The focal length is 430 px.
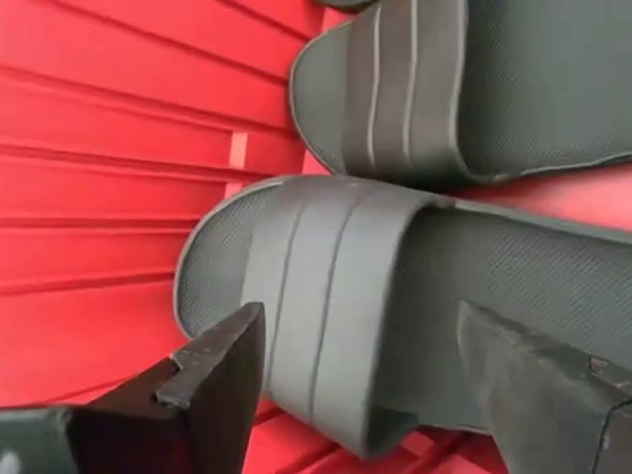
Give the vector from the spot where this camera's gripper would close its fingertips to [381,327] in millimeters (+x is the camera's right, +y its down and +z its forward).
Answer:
(12, 12, 41)

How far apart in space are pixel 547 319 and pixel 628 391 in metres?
0.12

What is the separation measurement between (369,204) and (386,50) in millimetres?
94

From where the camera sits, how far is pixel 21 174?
0.627ft

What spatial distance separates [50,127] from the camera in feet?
0.64

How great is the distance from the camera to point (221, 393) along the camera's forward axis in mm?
73

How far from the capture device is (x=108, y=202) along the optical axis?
0.728ft

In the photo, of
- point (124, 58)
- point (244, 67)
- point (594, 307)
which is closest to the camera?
point (594, 307)

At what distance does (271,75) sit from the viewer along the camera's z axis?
281 mm

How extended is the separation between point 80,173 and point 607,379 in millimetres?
223

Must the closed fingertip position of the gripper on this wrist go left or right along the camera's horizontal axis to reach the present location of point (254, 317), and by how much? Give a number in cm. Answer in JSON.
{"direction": "left", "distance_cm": 2.5}

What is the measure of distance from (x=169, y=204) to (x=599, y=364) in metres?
0.23

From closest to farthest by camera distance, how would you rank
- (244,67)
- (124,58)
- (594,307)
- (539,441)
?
1. (539,441)
2. (594,307)
3. (124,58)
4. (244,67)

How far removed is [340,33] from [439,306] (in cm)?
17.2

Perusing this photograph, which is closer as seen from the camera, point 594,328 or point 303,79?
point 594,328

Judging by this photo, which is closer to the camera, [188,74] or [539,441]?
[539,441]

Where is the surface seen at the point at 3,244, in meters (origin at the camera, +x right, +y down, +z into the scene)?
(-0.140, 0.003, 0.191)

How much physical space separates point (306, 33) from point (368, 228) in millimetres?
192

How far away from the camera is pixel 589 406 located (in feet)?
0.20

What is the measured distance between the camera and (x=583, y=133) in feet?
0.58

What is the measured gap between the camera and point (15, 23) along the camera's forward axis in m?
0.18

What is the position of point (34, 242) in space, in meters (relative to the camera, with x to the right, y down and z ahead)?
(-0.132, 0.003, 0.200)

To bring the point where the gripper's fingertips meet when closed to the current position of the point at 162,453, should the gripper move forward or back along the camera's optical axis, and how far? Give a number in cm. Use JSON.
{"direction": "back", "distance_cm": 5.6}

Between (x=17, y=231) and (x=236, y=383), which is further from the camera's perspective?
(x=17, y=231)

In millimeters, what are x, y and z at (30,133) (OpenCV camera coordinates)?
(-127, -46, 191)

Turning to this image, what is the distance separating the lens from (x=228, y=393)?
0.248 feet

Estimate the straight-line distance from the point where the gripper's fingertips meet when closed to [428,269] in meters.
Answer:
0.07
